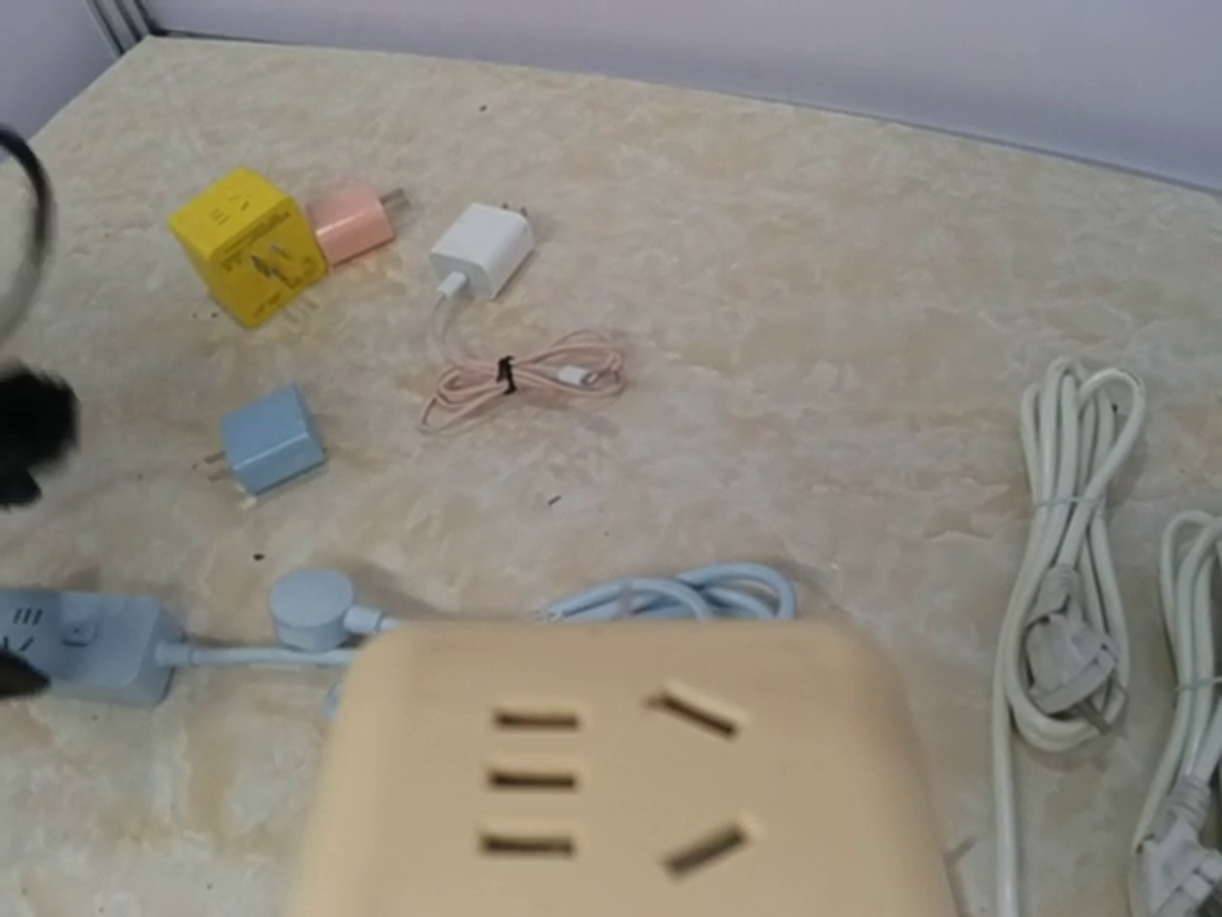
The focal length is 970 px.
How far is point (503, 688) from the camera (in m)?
0.09
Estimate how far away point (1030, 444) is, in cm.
39.0
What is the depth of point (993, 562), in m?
0.38
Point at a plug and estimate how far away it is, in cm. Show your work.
Pixel: (485, 247)
Opposite edges: (450, 228), (510, 276)
Size in pixels = sqrt((510 - 450)**2 + (276 - 228)**2) = 77 px
Real size ~ 4.3 cm
Depth = focal length * real size / size in pixels = 970 * 4.3 / 77 = 54.2 cm
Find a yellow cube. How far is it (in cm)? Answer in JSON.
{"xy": [243, 234], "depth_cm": 50.4}
